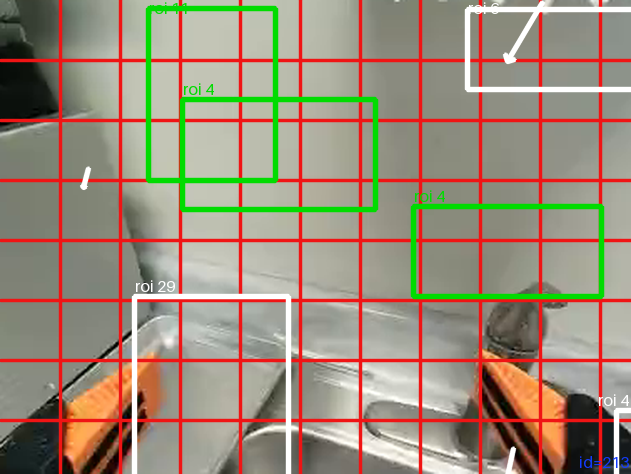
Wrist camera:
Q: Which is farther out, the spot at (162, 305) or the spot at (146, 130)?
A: The spot at (162, 305)
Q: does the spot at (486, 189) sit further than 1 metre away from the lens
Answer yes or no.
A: No
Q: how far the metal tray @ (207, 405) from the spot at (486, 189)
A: 0.409 metres
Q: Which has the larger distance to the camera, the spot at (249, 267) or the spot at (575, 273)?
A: The spot at (249, 267)
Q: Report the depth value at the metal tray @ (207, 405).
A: 0.479 metres
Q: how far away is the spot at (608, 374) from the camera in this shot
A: 0.428 metres
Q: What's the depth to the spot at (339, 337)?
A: 0.537 metres
